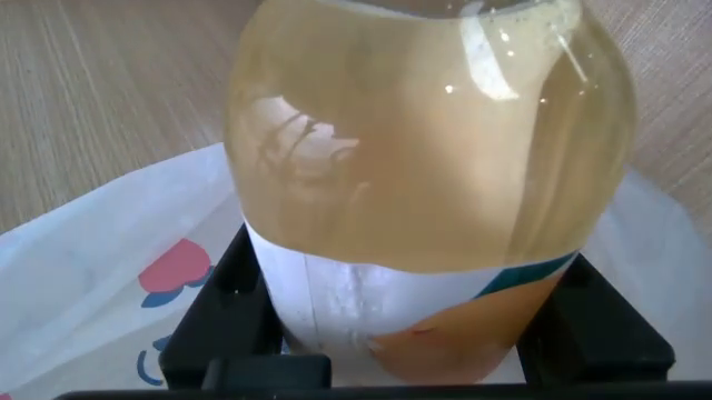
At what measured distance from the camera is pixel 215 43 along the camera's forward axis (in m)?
0.335

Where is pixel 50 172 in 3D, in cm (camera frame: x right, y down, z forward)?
(-20.3, -1.7, 23.9)

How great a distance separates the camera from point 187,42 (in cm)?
33.1

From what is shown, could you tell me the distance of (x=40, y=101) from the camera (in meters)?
0.272

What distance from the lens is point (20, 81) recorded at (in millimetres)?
280

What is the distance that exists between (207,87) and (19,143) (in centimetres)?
13.4

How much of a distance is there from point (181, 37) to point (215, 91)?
8.3 centimetres

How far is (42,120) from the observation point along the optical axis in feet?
0.861

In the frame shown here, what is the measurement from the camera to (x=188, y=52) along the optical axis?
1.062 ft

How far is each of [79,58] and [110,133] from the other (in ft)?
0.321

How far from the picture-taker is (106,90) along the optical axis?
28.6cm

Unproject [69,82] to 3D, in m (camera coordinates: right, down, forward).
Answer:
(-0.228, -0.092, 0.286)

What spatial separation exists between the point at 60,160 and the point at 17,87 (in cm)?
9.0

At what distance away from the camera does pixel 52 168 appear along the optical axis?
24.1 cm

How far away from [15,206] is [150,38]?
0.187 m

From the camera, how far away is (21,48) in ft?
0.989

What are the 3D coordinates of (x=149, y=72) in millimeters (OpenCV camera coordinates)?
(-173, -106, 303)
